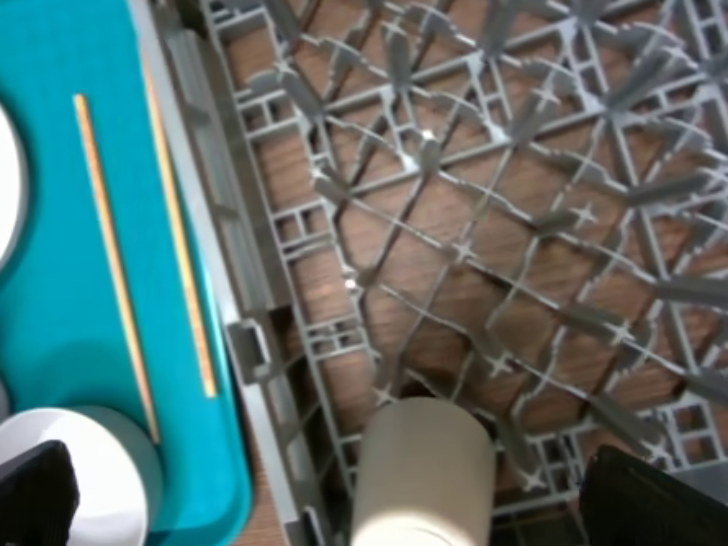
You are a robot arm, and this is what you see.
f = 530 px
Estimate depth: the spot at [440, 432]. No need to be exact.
26 centimeters
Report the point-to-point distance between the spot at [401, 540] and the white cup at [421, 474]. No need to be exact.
3 centimeters
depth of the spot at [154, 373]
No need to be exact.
35 centimeters
